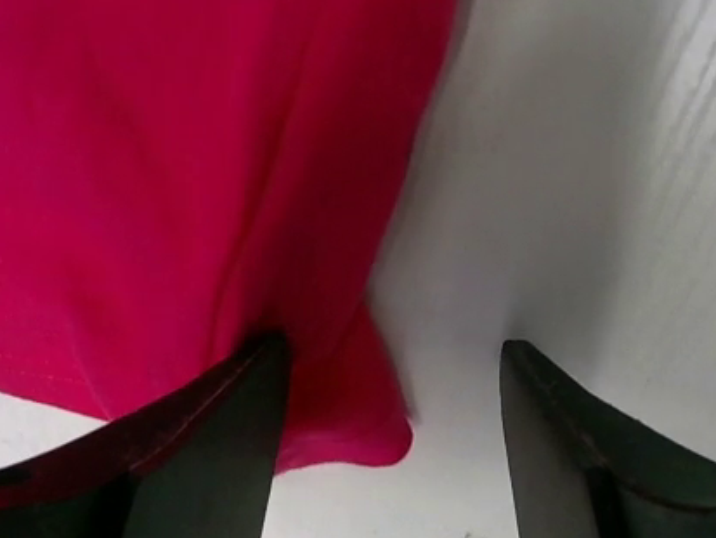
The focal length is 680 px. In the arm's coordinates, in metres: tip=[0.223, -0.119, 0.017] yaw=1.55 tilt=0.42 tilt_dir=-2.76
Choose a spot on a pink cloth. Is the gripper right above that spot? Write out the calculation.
Pink cloth: pixel (156, 59)
Going straight down, the gripper lands at: (396, 341)
Gap right in the image ~ -0.043 m
Gap up in the image ~ 0.061 m
Image right, in the arm's axes = (cos(yaw), sin(yaw)) = (cos(1.55), sin(1.55)) = (0.021, 1.000)
Image up, in the arm's axes = (-sin(yaw), cos(yaw)) = (-1.000, 0.021)
Move = gap right * image right + gap up * image up = -0.043 * (0.021, 1.000) + 0.061 * (-1.000, 0.021) = (-0.062, -0.042) m
Target = tip + move = (0.223, -0.119) + (-0.062, -0.042) = (0.161, -0.161) m
Length of the move = sqrt((-0.062)**2 + (-0.042)**2) = 0.075 m
Lined up (within 0.02 m)? 0.075 >= 0.02, so no
